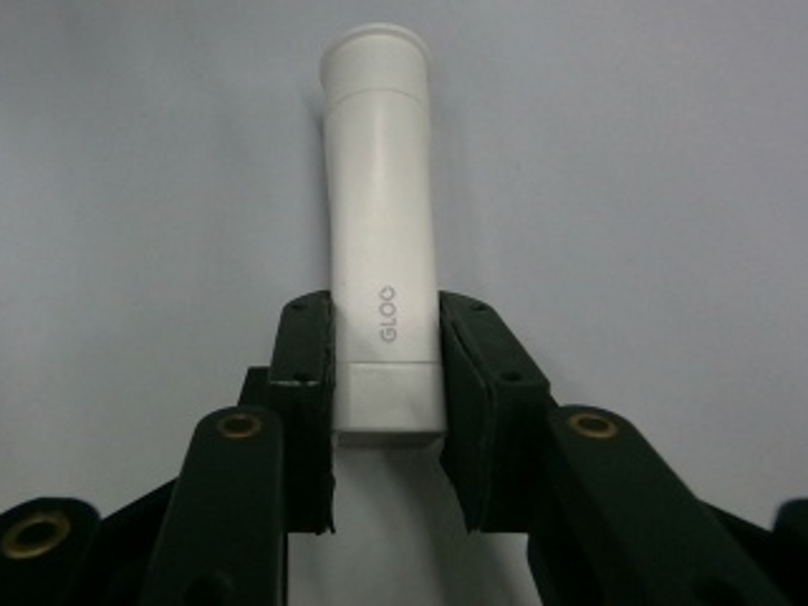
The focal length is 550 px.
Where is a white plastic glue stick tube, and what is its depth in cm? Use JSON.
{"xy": [372, 66], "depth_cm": 9.7}
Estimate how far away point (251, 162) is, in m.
0.139
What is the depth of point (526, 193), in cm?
13.4
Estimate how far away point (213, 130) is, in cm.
14.4
